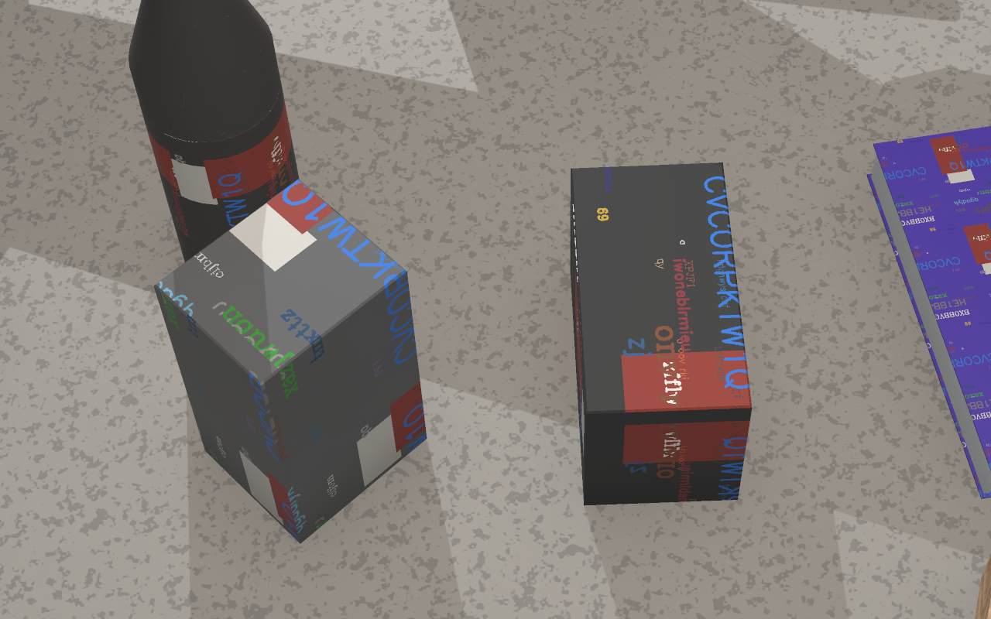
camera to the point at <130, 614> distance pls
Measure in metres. Approximately 0.791m.
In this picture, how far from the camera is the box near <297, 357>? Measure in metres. Approximately 0.709m.
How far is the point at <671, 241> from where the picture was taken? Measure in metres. Approximately 0.795m.
